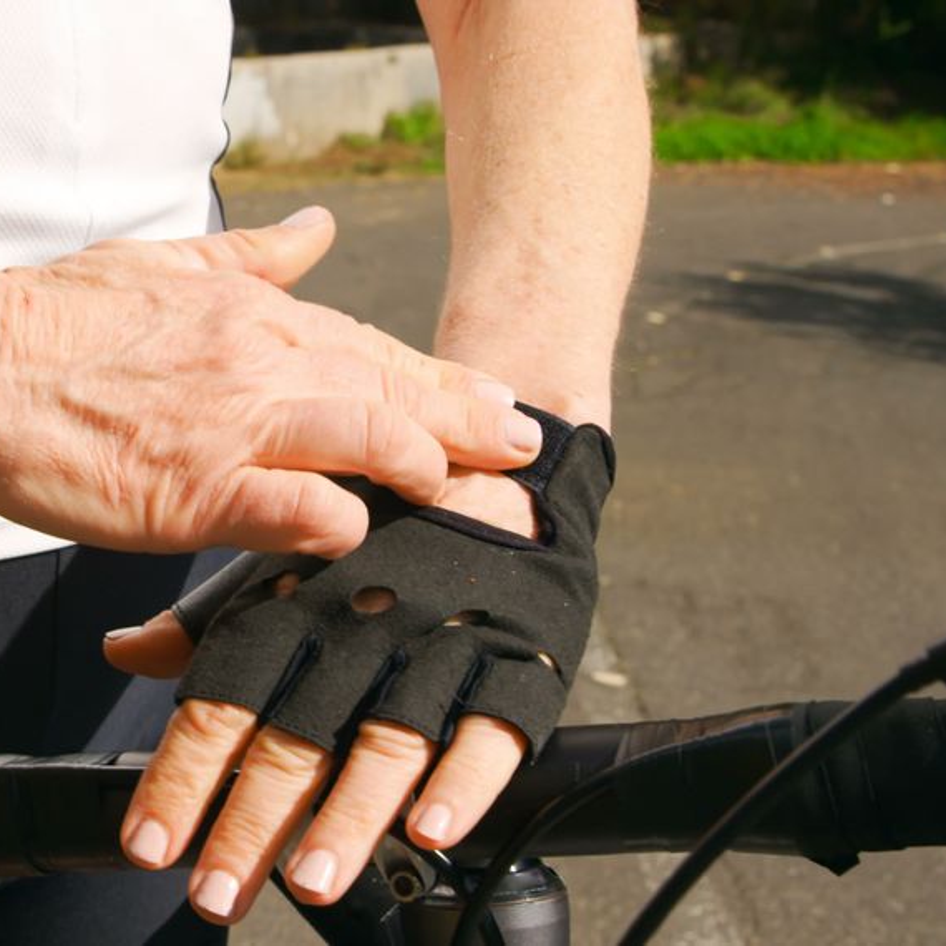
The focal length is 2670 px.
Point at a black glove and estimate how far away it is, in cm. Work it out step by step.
Location: (417, 613)
Edges: (181, 692), (593, 553)
Apparent span = sqrt((593 - 181)^2 + (692 - 553)^2) = 435 px
Physical span: about 10.0 cm
Depth = focal length * physical span / apparent span = 2670 * 10.0 / 435 = 61.4 cm
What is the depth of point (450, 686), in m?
0.595
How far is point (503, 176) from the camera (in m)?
0.756
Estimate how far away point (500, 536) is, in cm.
63.2
